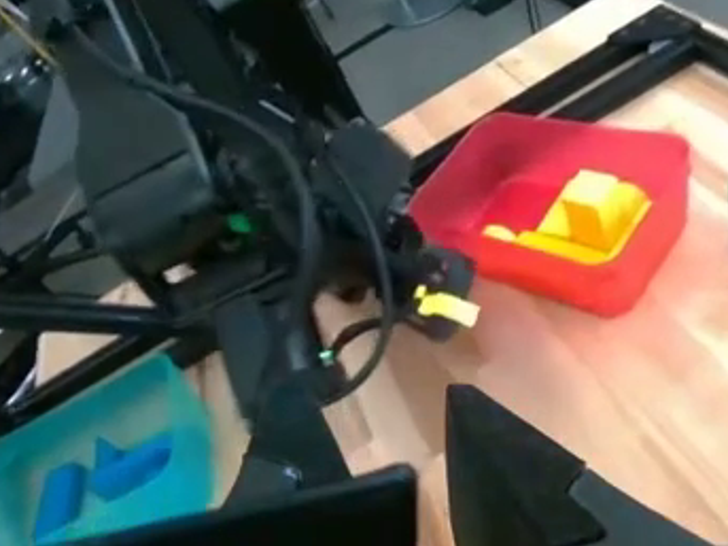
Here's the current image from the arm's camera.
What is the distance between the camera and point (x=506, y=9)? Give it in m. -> 2.527 meters
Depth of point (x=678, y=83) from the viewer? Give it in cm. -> 61.1 centimeters
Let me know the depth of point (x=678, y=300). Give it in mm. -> 464 millimeters
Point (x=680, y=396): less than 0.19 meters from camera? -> Nope
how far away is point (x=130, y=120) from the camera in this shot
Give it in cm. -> 32.3 centimeters
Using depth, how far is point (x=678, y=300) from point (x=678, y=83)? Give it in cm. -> 24.7 centimeters
